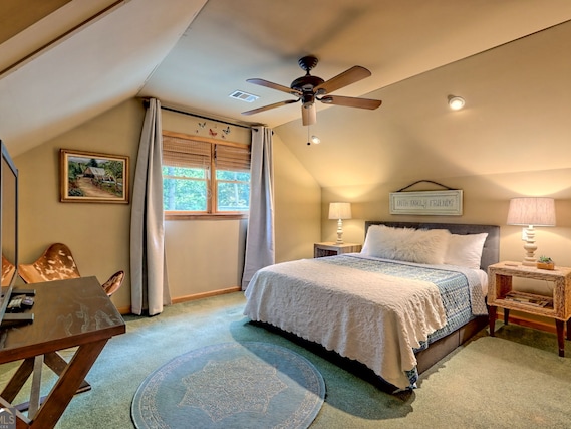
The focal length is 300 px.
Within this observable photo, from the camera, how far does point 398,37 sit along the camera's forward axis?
88.1 inches

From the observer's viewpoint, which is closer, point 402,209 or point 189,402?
point 189,402

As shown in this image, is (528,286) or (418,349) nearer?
(418,349)

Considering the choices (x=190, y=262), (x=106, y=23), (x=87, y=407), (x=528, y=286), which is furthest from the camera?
(x=190, y=262)

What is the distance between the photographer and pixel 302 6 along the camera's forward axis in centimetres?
189

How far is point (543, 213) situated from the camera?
2905 mm

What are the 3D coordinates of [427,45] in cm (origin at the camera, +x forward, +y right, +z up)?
(235, 107, 128)

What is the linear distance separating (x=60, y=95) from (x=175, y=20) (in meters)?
0.92

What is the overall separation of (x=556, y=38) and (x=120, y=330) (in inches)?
125

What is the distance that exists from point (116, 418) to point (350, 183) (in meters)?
4.17

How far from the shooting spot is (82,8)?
1175 mm

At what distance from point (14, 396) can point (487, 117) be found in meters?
4.15

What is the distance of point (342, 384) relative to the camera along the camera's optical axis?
2159 millimetres

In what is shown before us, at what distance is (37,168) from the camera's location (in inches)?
114

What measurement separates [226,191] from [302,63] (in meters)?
2.29

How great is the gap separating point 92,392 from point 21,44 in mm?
2043

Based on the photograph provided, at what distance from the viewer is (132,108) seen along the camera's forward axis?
11.4ft

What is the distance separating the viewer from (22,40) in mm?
1063

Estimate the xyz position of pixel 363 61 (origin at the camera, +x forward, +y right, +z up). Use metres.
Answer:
(2.60, 0.66, 1.29)

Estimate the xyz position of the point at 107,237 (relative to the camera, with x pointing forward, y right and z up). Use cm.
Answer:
(333, -199, -26)

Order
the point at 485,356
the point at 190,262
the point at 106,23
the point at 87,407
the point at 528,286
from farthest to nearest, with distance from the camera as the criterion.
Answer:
the point at 190,262 → the point at 528,286 → the point at 485,356 → the point at 87,407 → the point at 106,23

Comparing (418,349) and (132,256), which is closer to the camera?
(418,349)

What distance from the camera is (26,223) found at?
9.32ft
